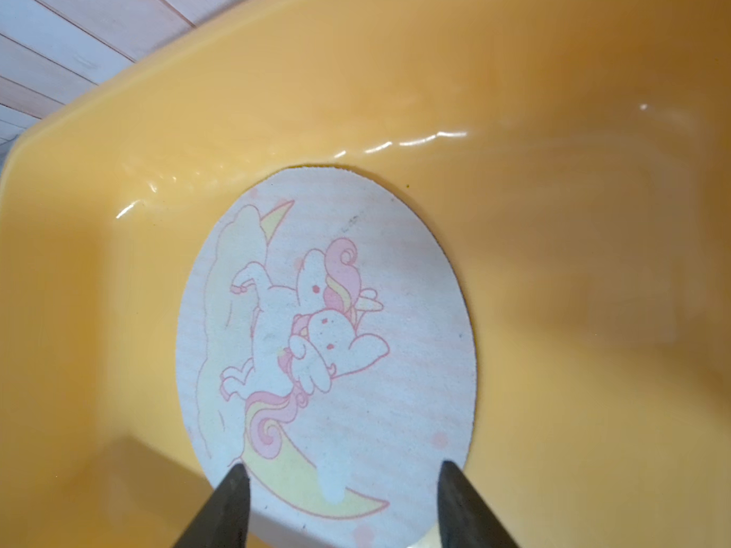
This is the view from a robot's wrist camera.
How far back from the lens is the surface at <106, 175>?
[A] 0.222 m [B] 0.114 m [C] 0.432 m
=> A
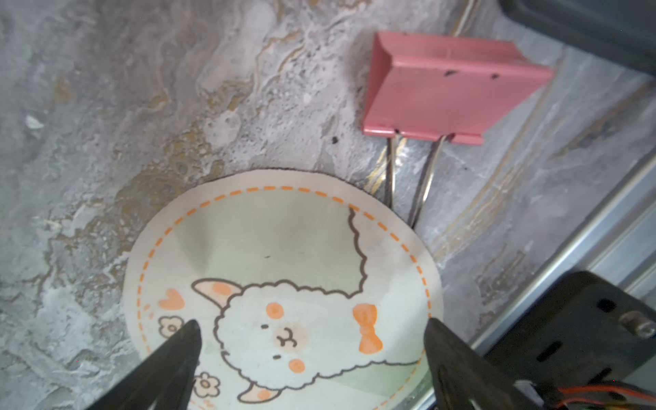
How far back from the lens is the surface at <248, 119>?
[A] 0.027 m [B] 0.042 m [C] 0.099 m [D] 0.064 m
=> C
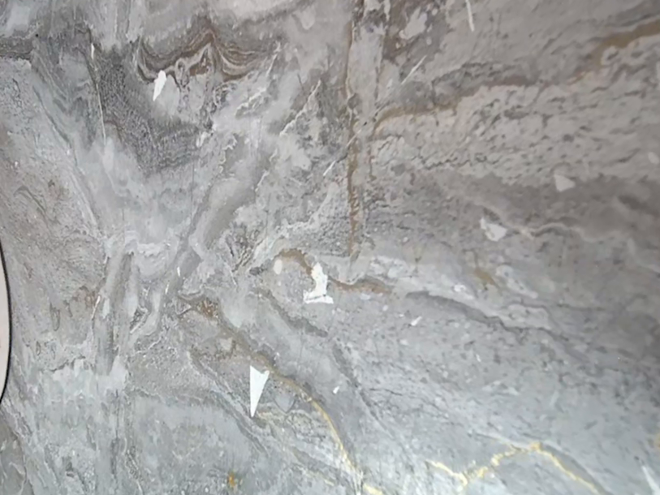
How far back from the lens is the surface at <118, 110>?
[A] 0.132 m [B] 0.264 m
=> B
